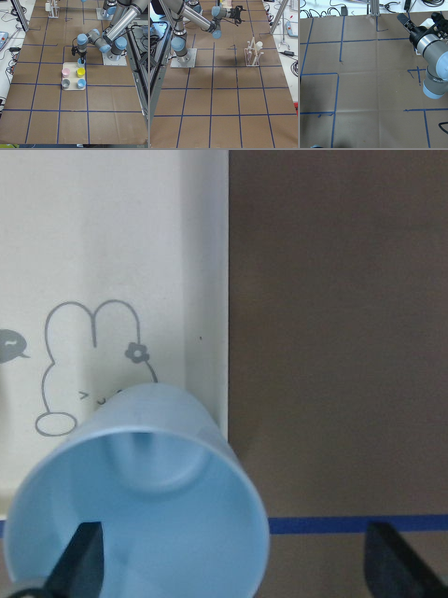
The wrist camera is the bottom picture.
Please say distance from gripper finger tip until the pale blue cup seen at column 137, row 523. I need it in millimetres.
Roughly 50 mm.
